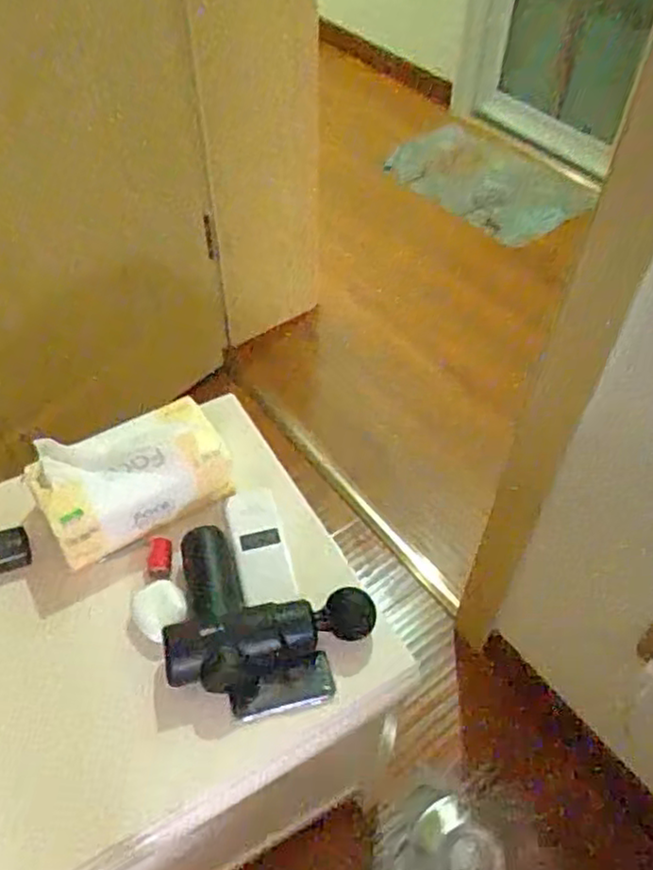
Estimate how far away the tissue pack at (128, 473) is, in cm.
66.6
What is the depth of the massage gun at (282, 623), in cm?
60.7
